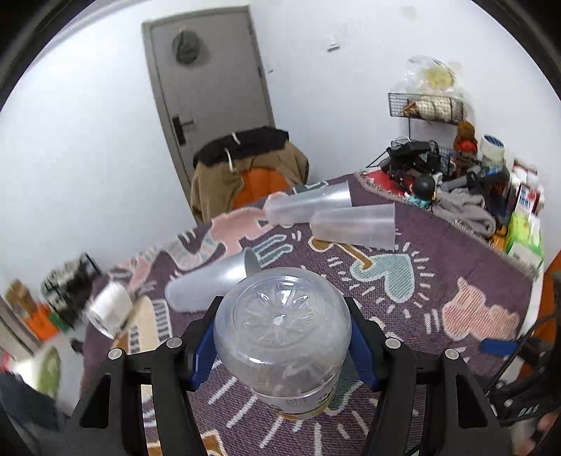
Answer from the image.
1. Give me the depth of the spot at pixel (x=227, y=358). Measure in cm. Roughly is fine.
Its depth is about 8 cm.
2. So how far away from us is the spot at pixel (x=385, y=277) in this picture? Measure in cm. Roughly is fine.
I'd estimate 31 cm.
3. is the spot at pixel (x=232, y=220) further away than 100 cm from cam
nope
